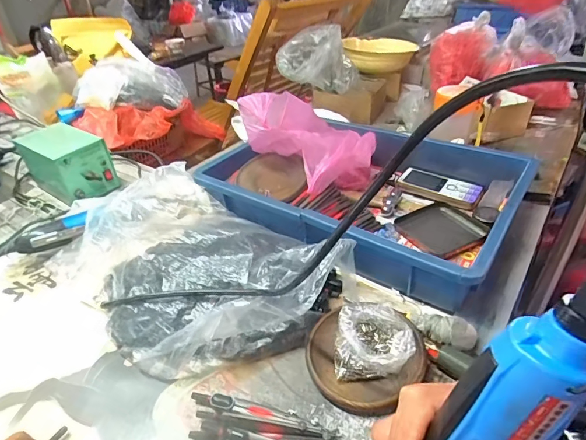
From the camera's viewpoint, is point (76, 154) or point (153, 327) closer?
point (153, 327)

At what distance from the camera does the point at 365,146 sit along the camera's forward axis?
57.6cm

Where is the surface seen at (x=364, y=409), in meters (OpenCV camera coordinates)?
(0.064, 0.170, 0.355)

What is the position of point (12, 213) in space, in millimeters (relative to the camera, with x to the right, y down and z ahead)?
(-490, -12, 689)

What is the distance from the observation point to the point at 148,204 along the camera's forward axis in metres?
0.592

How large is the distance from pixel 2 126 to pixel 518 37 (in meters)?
1.222

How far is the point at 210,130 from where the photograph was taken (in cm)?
112.3

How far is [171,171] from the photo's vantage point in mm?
615

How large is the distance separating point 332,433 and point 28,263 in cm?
48.6

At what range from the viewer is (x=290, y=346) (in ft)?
1.397

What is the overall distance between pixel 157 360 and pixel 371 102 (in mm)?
693

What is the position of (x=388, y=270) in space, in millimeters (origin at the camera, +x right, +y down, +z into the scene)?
(111, 59, 461)

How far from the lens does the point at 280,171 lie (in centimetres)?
62.5

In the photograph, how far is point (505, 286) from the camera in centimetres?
47.4

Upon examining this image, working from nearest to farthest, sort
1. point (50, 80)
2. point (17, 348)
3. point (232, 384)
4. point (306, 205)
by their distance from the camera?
point (232, 384)
point (17, 348)
point (306, 205)
point (50, 80)

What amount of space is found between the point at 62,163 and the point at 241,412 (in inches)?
19.94

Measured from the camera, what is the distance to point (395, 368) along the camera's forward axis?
14.74 inches

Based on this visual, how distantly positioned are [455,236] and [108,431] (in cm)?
47.5

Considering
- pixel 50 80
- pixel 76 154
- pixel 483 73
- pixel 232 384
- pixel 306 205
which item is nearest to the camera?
pixel 232 384

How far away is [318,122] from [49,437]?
54.6 cm

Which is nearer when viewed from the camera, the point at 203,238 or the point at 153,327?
the point at 153,327

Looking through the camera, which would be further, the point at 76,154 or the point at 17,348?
the point at 76,154

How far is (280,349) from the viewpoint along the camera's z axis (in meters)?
0.422
